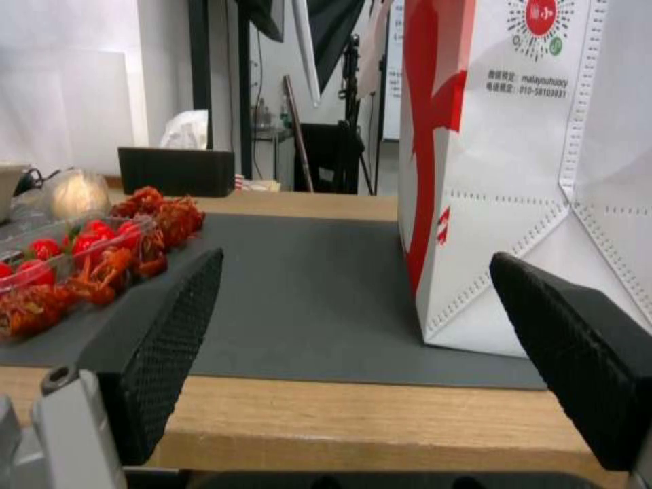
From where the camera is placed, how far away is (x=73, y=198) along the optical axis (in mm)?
514

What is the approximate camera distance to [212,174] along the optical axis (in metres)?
0.738

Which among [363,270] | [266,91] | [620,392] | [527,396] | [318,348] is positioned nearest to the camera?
[620,392]

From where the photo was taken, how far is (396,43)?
94.86 inches

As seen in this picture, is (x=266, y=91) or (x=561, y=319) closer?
(x=561, y=319)

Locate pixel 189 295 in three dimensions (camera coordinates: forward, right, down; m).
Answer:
(0.101, -0.042, 0.011)

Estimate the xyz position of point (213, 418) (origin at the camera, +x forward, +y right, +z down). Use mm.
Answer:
(201, -69, 78)

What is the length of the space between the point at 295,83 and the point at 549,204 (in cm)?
273.0

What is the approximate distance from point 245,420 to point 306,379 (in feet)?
0.154

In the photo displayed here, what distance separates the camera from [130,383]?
72 millimetres

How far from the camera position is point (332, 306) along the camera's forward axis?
319 mm

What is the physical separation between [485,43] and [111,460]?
0.807ft

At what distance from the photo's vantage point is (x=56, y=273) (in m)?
0.314

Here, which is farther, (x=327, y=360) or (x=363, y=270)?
(x=363, y=270)

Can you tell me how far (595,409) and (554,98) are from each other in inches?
7.59

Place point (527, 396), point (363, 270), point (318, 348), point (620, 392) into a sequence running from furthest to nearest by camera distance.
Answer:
point (363, 270) → point (318, 348) → point (527, 396) → point (620, 392)

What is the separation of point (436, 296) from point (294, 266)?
198mm

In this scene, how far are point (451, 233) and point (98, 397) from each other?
0.724 ft

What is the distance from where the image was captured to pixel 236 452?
7.53 inches

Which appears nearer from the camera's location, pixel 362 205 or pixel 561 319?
pixel 561 319

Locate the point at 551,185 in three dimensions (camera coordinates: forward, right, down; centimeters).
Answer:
(22.6, 15.4, -3.2)

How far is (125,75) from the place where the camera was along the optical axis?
0.743 metres

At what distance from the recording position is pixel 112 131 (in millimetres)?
780
